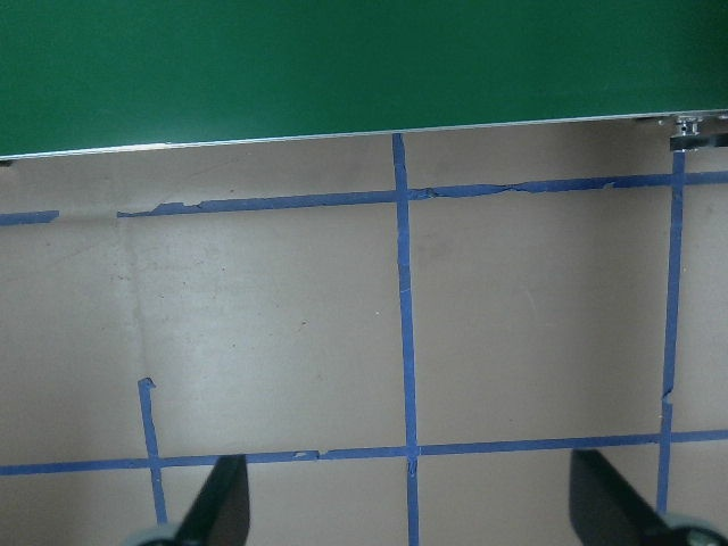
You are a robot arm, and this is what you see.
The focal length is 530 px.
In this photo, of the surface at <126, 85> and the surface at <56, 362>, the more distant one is the surface at <56, 362>.
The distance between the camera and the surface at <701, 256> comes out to 46.6 centimeters.
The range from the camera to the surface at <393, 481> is 50.7 centimeters.
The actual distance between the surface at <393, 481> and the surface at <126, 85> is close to 41.0 centimeters.
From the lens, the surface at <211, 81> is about 37.2 centimeters away.
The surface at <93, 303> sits 47.8 centimeters from the camera.
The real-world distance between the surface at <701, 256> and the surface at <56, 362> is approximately 59.5 centimeters.
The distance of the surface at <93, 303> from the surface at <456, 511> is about 39.5 centimeters.
